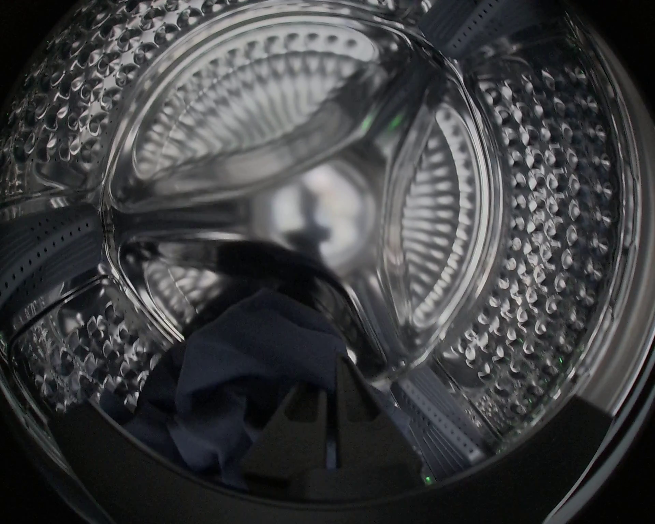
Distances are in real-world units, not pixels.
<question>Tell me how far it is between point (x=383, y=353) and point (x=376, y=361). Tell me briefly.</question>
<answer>My estimate is 14 mm.</answer>
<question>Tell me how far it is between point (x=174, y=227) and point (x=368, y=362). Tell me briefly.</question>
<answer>My estimate is 273 mm.</answer>
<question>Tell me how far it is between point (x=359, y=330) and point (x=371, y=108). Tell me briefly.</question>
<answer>My estimate is 215 mm.</answer>
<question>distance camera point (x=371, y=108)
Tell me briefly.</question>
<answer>113 mm, roughly.</answer>
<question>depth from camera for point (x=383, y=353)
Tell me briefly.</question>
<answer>Roughly 219 mm from the viewpoint.</answer>
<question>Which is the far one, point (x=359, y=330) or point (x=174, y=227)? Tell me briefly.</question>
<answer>Point (x=359, y=330), it's more distant.</answer>
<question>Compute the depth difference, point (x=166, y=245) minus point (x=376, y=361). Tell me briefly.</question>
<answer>My estimate is -84 mm.</answer>
